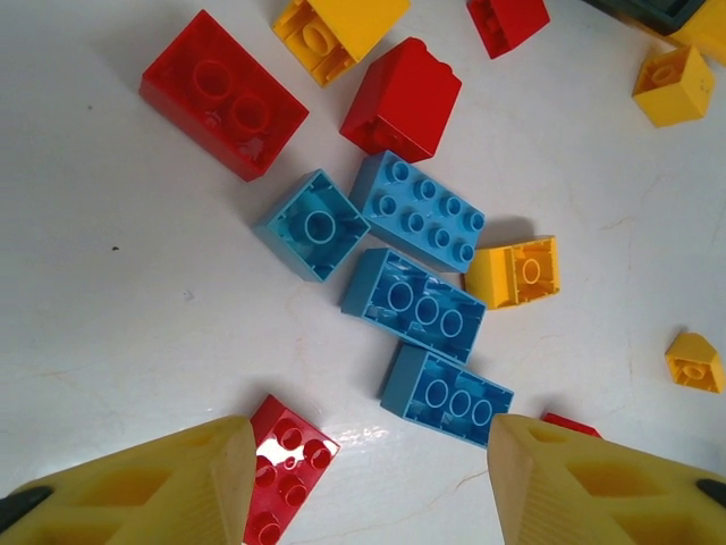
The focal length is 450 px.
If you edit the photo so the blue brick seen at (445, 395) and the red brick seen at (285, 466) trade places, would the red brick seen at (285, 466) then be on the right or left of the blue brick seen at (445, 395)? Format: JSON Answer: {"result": "right"}
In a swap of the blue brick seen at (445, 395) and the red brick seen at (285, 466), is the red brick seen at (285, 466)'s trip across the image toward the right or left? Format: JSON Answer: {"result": "right"}
